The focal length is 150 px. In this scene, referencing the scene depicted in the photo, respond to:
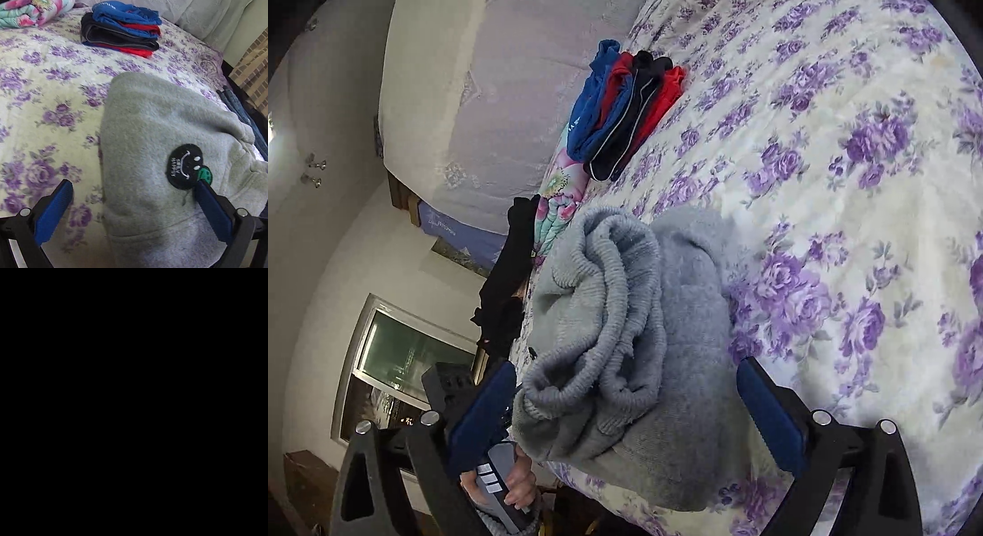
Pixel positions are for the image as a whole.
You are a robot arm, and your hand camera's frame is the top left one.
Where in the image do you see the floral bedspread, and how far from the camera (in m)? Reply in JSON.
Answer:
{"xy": [14, 96], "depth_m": 0.143}

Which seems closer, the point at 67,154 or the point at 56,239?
the point at 56,239

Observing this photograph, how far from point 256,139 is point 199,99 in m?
0.528

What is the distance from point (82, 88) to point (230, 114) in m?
0.215

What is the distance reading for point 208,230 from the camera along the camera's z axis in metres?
0.093

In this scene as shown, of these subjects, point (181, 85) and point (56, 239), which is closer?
point (56, 239)

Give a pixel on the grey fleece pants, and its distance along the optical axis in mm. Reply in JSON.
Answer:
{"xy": [160, 130], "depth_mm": 117}

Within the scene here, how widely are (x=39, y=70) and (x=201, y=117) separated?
9.95 inches

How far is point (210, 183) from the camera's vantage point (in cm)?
11.6

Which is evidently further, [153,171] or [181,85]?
[181,85]

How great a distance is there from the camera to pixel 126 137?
4.54 inches

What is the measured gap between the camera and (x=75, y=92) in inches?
8.06

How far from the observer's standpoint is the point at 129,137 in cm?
11.5

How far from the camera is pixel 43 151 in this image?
12.8cm

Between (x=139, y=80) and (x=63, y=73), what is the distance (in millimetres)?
152

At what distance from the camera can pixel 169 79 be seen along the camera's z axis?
1.324 ft

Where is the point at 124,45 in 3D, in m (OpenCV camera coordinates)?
(-0.027, -0.262, 0.390)

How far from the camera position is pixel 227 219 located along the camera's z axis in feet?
0.195

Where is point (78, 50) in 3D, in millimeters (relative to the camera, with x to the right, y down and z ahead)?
(-133, -202, 300)
